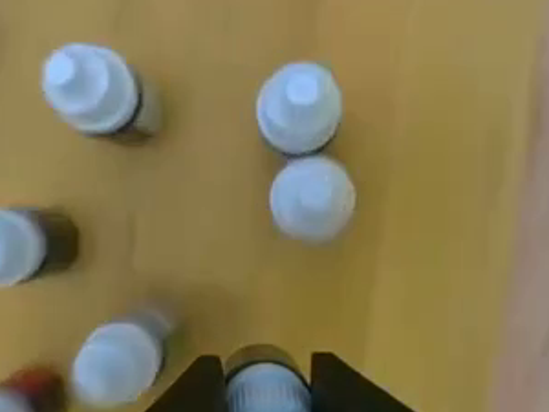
(1) Given that the pale cap seen at [268, 411] won't move, must the tiny pale-capped food coloring bottles go left or right to reach it?
Solution: right
(2) Toward the pale cap seen at [268, 411], does the tiny pale-capped food coloring bottles need to move up or down in the image?
Solution: down
(3) Is the width of one of the tiny pale-capped food coloring bottles greater than 4 centimeters?
Solution: No.
